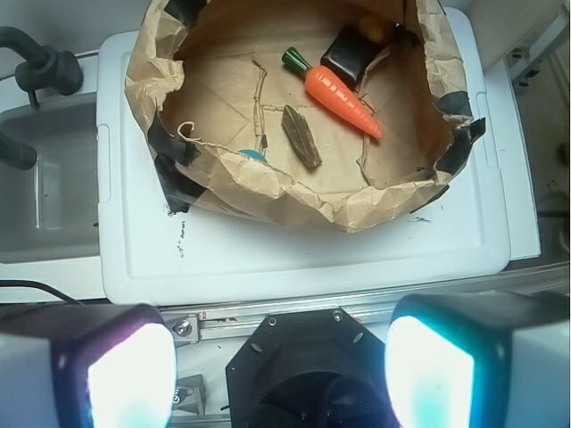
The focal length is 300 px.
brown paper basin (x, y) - column 268, row 183
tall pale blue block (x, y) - not in view
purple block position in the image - no purple block in view
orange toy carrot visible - yes
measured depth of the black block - 28 cm
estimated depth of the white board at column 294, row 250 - 29 cm
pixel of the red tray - red tray not visible
